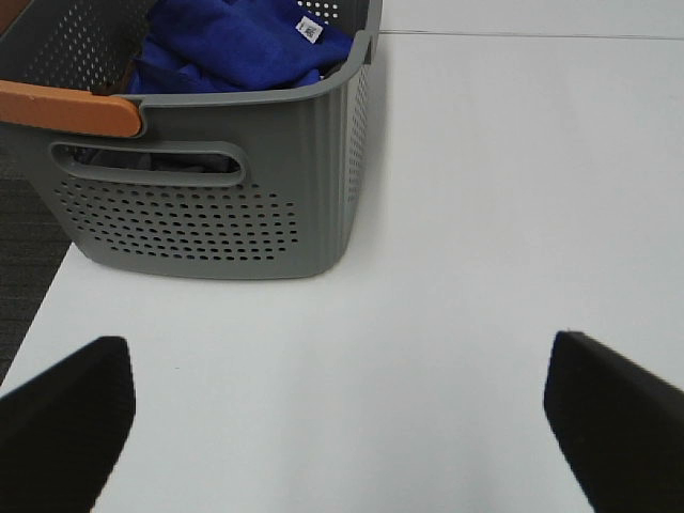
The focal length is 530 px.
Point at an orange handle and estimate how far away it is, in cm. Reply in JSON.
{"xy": [67, 107], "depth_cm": 28.7}
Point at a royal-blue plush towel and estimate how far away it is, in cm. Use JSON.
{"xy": [231, 45], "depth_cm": 48.2}
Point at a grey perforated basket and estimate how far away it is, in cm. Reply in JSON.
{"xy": [213, 204], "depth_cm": 35.5}
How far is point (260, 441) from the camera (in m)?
0.35
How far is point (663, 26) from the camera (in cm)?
68.8
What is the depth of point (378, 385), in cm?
37.8
